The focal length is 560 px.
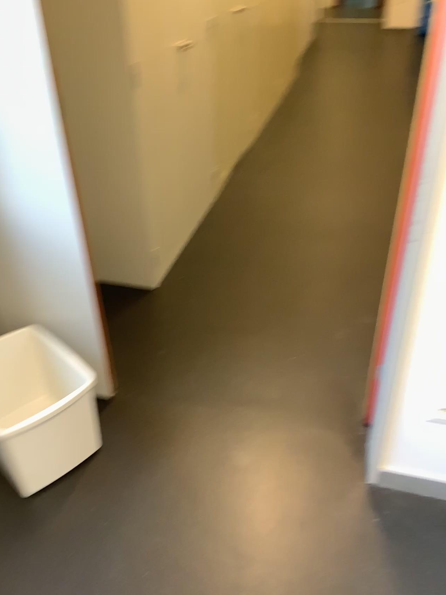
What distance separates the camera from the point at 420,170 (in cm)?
118

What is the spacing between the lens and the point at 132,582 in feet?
4.89

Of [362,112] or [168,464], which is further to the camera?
[362,112]

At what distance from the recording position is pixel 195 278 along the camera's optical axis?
2.71 m

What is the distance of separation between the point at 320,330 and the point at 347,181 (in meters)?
1.60

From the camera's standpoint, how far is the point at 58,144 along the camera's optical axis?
153cm

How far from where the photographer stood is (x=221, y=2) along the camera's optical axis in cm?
314

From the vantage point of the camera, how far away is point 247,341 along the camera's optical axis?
7.57 feet

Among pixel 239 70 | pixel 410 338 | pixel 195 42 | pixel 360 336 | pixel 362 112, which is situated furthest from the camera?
pixel 362 112

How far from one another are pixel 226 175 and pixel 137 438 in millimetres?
2239

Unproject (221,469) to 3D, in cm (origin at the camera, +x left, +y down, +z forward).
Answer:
(1, 55, 178)

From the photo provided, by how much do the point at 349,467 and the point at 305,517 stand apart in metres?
0.24

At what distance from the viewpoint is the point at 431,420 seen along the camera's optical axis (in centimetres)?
154

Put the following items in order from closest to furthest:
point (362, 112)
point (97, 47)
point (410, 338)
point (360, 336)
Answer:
point (410, 338)
point (97, 47)
point (360, 336)
point (362, 112)

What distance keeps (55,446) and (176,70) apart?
5.84 ft

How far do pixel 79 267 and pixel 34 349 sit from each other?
40 centimetres

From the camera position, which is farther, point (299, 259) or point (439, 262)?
point (299, 259)

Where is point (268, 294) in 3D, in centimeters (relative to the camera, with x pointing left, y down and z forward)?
(-21, -2, 258)

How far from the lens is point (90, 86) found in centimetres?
213

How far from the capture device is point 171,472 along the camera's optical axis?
178 centimetres

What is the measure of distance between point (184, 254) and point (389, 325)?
162 cm

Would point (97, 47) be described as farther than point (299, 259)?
No

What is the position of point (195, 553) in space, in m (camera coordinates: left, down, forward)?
(0.08, 0.71, 1.55)
